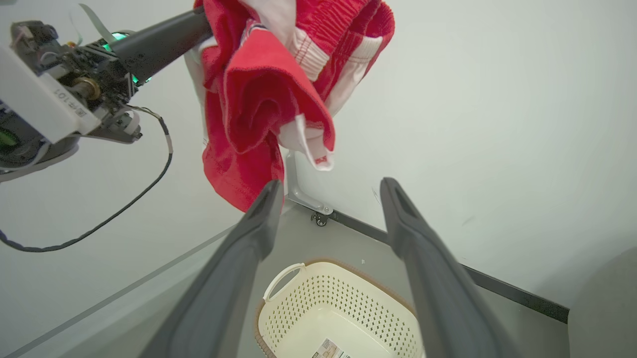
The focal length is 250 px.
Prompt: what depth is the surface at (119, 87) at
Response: Maybe 14.3 centimeters.

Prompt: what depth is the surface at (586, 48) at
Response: Maybe 35.8 centimeters.

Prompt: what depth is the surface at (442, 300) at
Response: Maybe 6.1 centimeters.

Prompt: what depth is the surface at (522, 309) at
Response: Maybe 58.6 centimeters.

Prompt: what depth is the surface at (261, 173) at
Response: Maybe 19.3 centimeters.

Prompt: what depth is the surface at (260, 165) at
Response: Maybe 19.0 centimeters.

